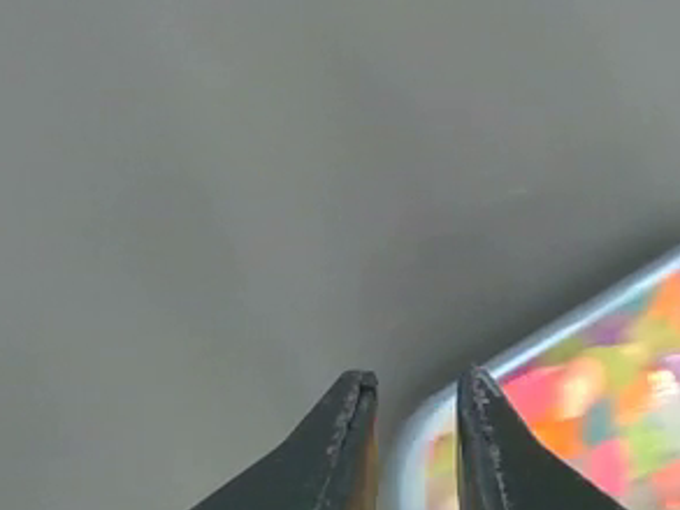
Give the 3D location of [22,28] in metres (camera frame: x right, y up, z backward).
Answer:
(-0.112, 0.080, -0.329)

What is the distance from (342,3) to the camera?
34.9 centimetres

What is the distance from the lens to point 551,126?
0.353 m

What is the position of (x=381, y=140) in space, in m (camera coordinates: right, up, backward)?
(0.016, 0.043, -0.342)

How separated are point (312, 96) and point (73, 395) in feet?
0.446

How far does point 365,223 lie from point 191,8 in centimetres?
10.2

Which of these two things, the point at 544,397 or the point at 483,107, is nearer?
the point at 544,397

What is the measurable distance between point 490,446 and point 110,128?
0.826 ft

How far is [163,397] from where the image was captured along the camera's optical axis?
0.315 meters

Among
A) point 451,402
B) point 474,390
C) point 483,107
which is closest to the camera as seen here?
point 474,390

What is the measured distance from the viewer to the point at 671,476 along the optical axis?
323 millimetres

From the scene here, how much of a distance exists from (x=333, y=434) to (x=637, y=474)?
243mm

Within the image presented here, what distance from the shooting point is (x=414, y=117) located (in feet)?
1.132

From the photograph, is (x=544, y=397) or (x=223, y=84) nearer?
(x=544, y=397)

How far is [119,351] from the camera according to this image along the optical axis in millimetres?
315

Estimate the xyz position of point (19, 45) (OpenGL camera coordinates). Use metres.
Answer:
(-0.112, 0.074, -0.328)

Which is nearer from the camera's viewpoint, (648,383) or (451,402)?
(451,402)

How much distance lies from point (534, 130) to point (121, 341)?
174 millimetres

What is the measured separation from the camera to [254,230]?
1.080 ft

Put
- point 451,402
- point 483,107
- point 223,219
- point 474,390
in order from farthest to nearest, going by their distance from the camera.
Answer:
point 483,107 → point 223,219 → point 451,402 → point 474,390

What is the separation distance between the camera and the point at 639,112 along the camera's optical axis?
36.0 cm

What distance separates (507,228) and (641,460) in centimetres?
9.9

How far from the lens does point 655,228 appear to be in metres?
0.352
